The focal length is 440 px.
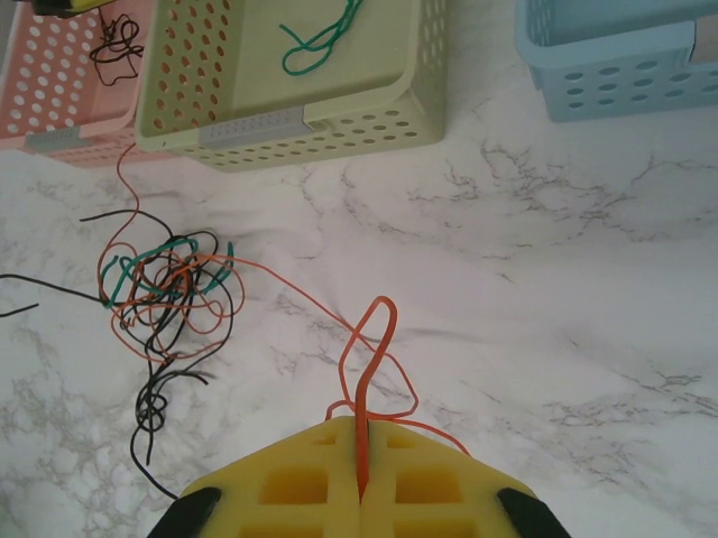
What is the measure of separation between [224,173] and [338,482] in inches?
13.72

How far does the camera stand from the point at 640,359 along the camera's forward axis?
0.224 meters

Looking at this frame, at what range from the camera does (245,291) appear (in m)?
0.350

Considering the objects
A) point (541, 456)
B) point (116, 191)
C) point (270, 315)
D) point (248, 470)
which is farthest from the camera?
point (116, 191)

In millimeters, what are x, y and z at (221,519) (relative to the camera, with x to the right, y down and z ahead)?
(-18, 32, 57)

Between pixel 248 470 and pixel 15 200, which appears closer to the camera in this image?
pixel 248 470

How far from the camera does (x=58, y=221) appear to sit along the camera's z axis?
1.611ft

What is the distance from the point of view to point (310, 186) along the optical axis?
13.32 inches

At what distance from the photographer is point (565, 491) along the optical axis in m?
0.229

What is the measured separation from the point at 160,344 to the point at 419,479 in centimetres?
35.8

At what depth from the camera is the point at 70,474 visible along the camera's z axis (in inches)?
16.09

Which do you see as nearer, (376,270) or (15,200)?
(376,270)

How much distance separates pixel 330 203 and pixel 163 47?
0.172 metres

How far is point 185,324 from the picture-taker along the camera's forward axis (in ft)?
1.227

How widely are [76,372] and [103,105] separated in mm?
285

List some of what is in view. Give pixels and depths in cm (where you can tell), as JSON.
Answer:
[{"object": "blue basket", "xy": [606, 77], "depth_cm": 20.4}, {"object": "orange cable", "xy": [377, 336]}, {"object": "black cable", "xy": [116, 45]}]

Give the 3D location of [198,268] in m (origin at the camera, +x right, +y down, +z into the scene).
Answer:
(-0.131, -0.003, 0.358)

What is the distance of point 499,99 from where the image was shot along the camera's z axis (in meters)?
0.281
